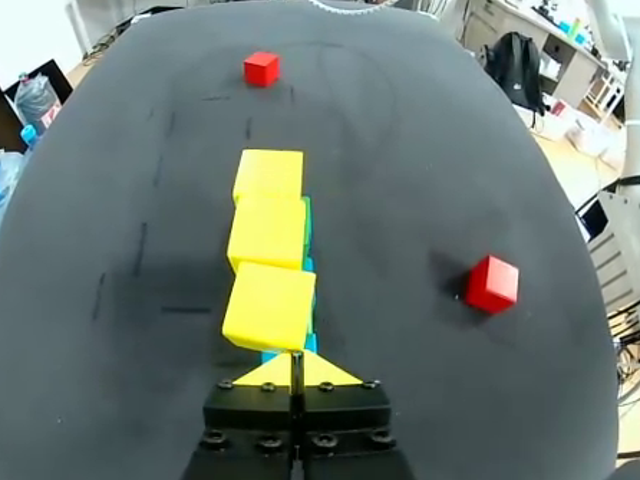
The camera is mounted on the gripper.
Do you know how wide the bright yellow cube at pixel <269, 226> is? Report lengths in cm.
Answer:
3.0
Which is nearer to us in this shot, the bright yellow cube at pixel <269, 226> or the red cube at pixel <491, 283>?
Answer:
bright yellow cube
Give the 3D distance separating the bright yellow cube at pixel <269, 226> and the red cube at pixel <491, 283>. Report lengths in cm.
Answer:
16.2
